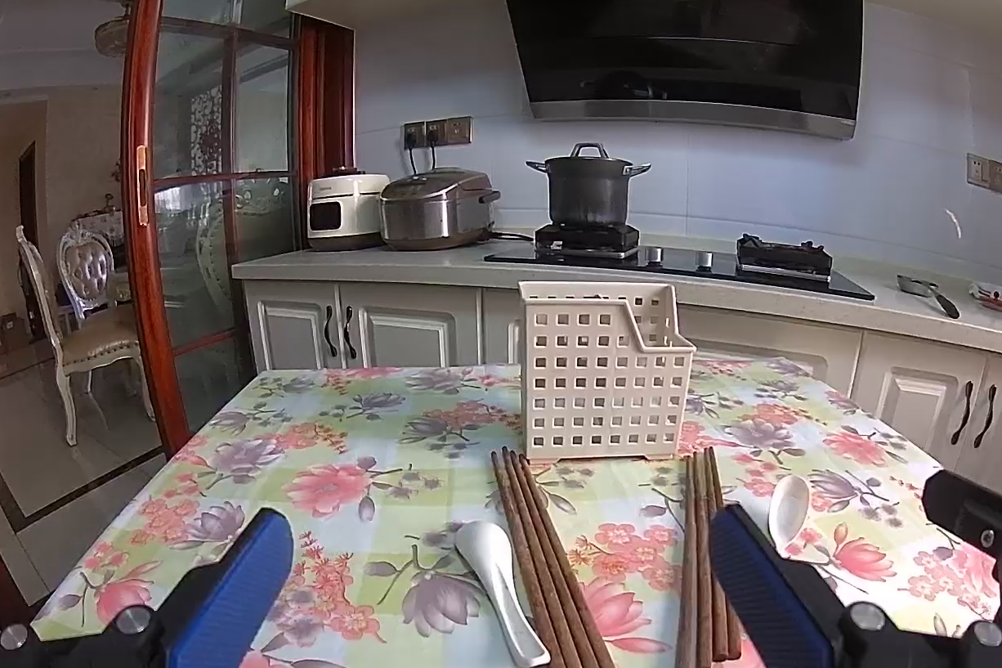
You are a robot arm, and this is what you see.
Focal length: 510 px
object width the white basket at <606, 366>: 14.4 cm
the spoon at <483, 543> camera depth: 31.3 cm
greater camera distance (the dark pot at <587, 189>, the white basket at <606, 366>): the dark pot
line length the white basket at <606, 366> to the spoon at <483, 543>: 17.9 cm
